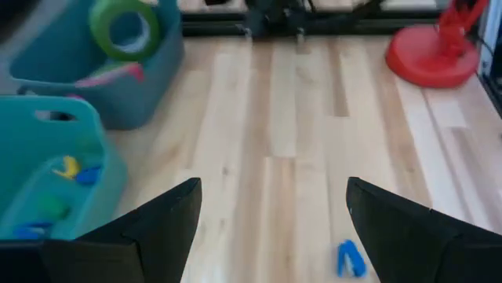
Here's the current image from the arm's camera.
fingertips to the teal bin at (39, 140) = 414 mm
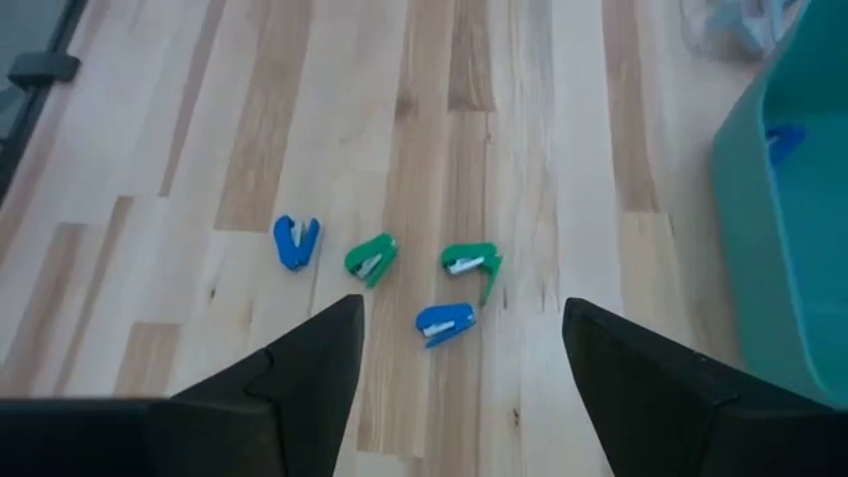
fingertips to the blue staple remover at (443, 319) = 178 mm
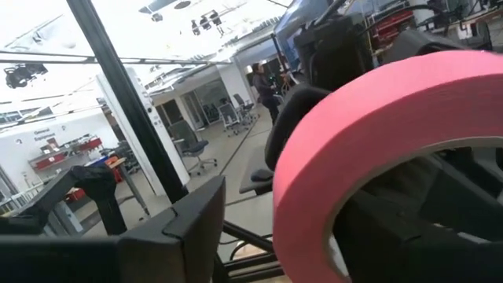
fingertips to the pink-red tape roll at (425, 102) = 62 mm
